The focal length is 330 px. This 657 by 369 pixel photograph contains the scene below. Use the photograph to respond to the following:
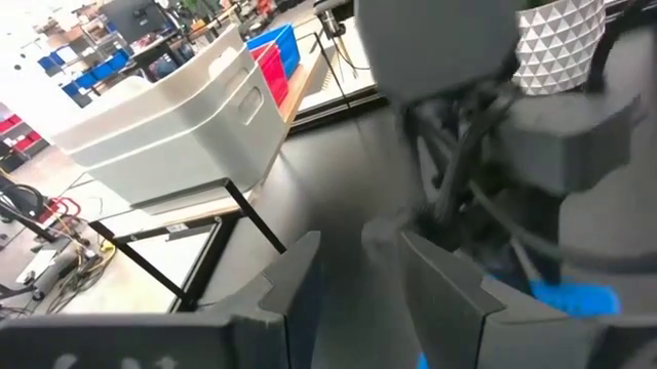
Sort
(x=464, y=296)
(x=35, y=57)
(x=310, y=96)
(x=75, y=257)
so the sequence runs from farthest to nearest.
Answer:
(x=35, y=57)
(x=75, y=257)
(x=310, y=96)
(x=464, y=296)

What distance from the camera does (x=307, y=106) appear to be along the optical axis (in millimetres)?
764

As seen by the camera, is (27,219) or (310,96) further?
(27,219)

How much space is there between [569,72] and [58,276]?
3542 millimetres

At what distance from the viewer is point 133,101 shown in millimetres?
272

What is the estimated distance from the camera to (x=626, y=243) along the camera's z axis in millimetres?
288

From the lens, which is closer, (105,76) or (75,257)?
(75,257)

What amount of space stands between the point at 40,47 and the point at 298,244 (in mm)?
4883

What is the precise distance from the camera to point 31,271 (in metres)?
2.746

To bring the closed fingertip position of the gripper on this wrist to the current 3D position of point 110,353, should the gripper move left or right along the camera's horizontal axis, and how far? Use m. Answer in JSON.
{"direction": "left", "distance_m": 0.034}

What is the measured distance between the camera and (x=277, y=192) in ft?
1.957

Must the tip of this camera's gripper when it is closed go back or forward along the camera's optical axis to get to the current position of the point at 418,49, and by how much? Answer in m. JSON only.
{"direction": "forward", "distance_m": 0.029}

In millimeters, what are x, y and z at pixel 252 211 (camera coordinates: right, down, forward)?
(-77, 23, 321)

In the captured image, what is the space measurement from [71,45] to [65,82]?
0.414 meters

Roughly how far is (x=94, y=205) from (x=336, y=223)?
3.849 m

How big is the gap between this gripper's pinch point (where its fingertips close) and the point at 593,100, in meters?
0.133

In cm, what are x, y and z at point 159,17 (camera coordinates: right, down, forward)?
(-186.7, -184.7, 357.5)

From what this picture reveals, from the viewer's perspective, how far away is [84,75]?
149.47 inches

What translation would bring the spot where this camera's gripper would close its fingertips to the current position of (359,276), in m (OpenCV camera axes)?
(0.023, 0.084, 0.278)

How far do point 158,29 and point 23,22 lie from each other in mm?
1293

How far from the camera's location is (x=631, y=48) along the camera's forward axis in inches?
18.31

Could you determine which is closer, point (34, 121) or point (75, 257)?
point (75, 257)

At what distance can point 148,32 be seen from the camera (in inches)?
141.43

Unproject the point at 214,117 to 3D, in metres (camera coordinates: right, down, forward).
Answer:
(-0.100, -0.060, 0.283)

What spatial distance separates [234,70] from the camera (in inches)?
12.50

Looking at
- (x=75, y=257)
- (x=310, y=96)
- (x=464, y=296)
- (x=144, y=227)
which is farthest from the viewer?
(x=75, y=257)

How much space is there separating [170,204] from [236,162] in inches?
3.57
